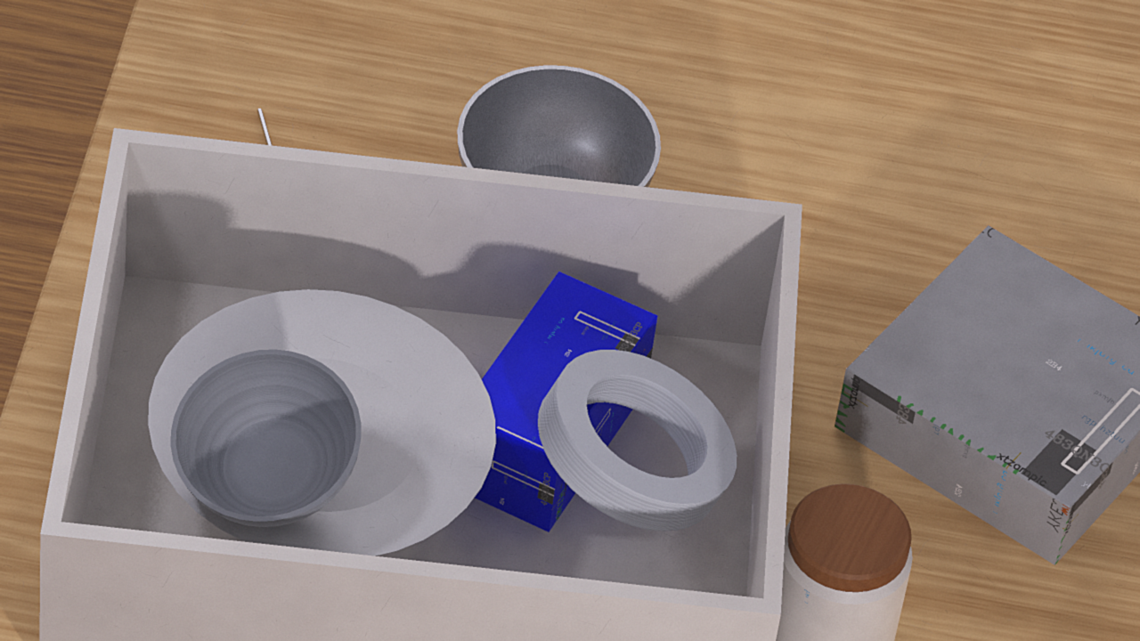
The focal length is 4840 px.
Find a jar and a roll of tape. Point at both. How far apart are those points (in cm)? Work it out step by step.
Jar: pixel (844, 566), depth ≈ 266.2 cm
Roll of tape: pixel (618, 477), depth ≈ 267.2 cm
Difference across the image ≈ 13.3 cm
Depth difference = 267.2 - 266.2 = 1.0 cm
Straight-line distance = √(difference across the image² + depth difference²) = √(13.3² + 1.0²) = 13.3 cm
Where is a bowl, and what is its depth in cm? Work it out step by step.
Pixel: (266, 437)
Edge pixels: (201, 503), (332, 371)
Apparent size = √((332 - 201)² + (503 - 371)²) = 186 px
Actual size ≈ 10.3 cm
Depth = focal length × actual size / apparent size = 4840 × 10.3 / 186 = 268.0 cm
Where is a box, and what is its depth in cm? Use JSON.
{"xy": [1006, 393], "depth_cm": 280.8}
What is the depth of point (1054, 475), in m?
2.77
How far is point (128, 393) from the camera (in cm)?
281.8
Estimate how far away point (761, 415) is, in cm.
281.0
